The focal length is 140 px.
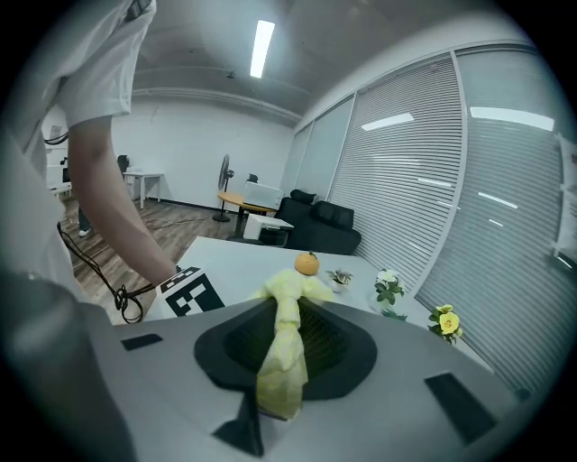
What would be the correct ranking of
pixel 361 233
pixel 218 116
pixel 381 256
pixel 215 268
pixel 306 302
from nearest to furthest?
pixel 306 302
pixel 215 268
pixel 381 256
pixel 361 233
pixel 218 116

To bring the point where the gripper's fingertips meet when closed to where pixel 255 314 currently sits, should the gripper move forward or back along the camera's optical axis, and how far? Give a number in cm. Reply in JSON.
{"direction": "back", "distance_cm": 3.2}

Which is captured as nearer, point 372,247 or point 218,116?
point 372,247

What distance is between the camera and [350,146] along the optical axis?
1.201 meters

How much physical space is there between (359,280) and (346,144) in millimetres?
1374

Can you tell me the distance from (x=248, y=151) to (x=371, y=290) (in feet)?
11.770

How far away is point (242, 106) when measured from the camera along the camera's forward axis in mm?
2576

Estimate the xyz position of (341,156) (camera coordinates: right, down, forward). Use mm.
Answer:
(597, -800, 1326)

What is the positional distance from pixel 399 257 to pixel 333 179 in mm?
1059

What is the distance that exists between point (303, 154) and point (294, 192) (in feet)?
3.648

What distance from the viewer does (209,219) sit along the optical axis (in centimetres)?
267.8

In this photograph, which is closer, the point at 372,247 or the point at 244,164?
the point at 372,247

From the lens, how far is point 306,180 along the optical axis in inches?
80.32

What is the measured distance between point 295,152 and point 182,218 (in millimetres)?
2763

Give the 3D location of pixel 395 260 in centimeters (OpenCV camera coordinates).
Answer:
(65.5, 18.5, 68.2)

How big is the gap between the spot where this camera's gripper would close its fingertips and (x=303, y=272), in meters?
0.435

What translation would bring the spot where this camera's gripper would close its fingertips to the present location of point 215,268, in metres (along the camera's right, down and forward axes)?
(-0.227, 0.076, 0.305)

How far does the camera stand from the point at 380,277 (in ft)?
1.293

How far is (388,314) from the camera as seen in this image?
27.6 cm

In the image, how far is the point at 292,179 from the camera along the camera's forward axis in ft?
8.777

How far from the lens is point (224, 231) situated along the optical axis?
7.729 ft

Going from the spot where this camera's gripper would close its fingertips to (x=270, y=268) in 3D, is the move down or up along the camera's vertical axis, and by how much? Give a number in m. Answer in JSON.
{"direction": "down", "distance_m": 0.096}

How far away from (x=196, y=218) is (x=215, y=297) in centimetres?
297.9

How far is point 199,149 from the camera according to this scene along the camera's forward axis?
2683 millimetres

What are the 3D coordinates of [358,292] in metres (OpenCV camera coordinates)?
(0.288, 0.254, 0.481)

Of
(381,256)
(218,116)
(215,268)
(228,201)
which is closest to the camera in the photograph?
(215,268)
